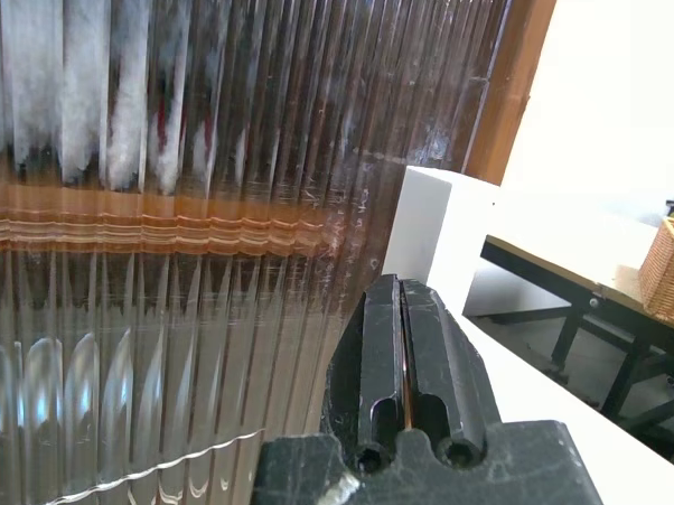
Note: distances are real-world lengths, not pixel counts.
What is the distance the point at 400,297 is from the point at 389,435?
0.037 meters

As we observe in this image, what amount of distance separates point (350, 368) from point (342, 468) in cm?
2.0

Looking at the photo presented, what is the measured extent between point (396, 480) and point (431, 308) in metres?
0.039

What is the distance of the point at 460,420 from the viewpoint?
0.064 meters

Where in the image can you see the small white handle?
(438, 237)

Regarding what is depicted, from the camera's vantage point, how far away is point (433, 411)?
2.69 inches

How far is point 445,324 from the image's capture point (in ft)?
0.279

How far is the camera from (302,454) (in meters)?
0.063

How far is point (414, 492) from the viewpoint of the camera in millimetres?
56

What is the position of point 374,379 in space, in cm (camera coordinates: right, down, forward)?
(0.6, 2.1, 7.3)

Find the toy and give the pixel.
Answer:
[96,85]

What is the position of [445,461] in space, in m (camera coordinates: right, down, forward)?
(0.015, 0.029, 0.061)

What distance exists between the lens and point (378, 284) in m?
0.103

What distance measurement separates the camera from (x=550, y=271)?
32.58 inches

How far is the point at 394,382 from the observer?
72 millimetres
